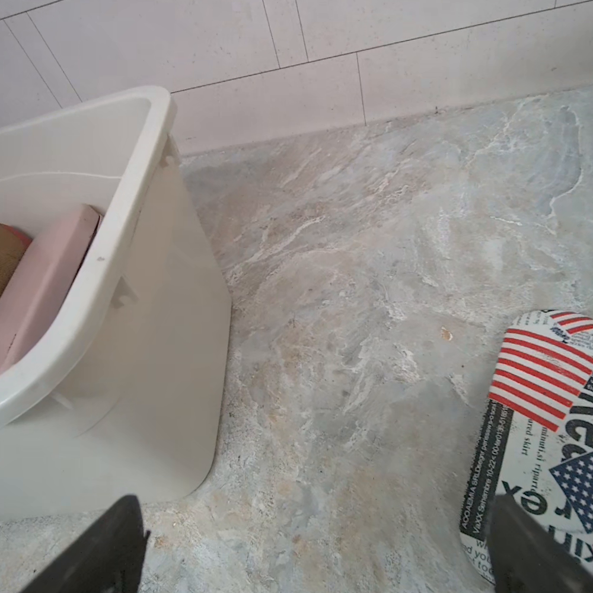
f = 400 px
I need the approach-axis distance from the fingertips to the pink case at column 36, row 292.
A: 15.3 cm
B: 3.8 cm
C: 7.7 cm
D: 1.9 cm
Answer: A
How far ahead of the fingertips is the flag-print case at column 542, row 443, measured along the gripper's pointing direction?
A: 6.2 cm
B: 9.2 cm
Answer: B
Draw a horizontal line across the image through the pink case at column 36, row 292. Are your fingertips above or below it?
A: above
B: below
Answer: B
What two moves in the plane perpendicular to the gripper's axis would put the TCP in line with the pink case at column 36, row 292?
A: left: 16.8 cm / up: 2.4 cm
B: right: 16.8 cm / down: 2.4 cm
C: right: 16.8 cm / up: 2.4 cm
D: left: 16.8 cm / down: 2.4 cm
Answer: D
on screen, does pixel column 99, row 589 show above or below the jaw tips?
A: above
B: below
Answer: B
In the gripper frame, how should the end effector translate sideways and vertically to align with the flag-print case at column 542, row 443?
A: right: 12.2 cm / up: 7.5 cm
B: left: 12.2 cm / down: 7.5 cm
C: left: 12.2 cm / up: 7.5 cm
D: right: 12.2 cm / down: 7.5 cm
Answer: D
